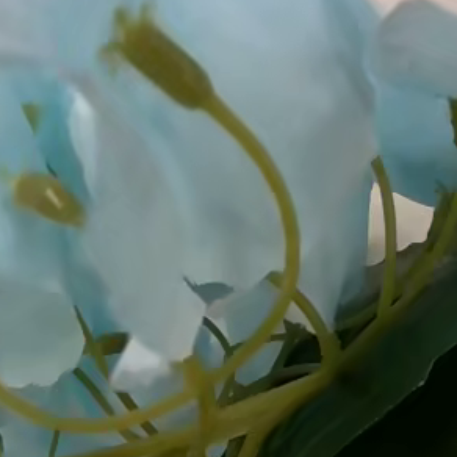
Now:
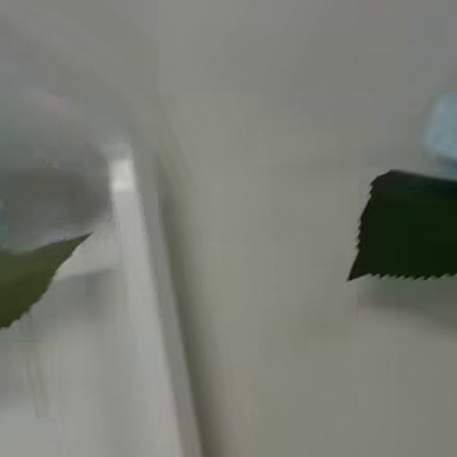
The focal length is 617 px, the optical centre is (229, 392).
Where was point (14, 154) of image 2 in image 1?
out of view
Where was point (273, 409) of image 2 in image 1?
out of view
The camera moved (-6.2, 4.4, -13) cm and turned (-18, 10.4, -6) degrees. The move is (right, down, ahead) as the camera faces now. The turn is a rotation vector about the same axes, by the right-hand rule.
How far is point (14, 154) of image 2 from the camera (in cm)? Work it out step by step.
Match in image 1: out of view, so can't triangulate
Estimated depth ≈ 27.6 cm
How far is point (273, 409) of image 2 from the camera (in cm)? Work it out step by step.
Match in image 1: out of view, so can't triangulate
Estimated depth ≈ 29.3 cm
